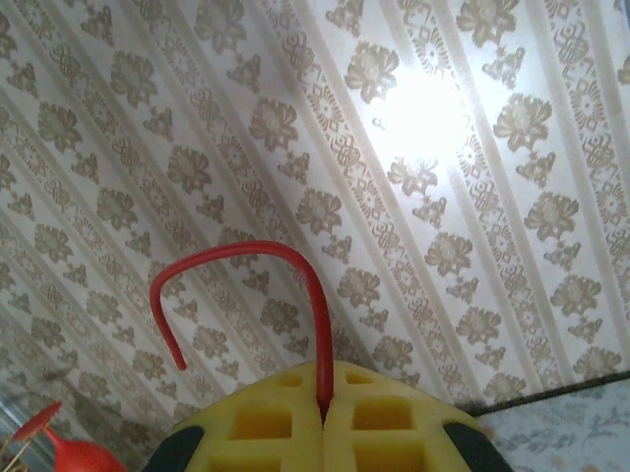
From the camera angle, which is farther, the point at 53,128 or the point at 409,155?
the point at 53,128

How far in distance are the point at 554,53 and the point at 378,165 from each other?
0.238 meters

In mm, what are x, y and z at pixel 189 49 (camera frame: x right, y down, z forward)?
(-164, -237, 486)

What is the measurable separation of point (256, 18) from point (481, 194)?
0.364m

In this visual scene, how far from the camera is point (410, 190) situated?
521 millimetres

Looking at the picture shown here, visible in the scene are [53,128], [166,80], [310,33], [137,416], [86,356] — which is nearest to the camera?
[310,33]

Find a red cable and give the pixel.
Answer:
(320,324)

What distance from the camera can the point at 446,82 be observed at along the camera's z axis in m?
0.465

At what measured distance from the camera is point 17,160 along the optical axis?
57.4 centimetres

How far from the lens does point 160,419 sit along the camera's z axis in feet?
2.484

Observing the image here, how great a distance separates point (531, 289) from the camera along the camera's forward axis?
55.6 cm

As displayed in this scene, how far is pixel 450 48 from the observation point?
45.1cm

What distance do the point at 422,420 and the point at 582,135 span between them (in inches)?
20.97

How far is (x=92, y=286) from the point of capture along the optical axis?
0.649 meters

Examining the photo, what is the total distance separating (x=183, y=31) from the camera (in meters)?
0.479

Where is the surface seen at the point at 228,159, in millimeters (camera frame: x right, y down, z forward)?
(-124, -106, 535)

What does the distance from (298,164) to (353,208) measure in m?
0.098

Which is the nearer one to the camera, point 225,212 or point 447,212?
point 447,212
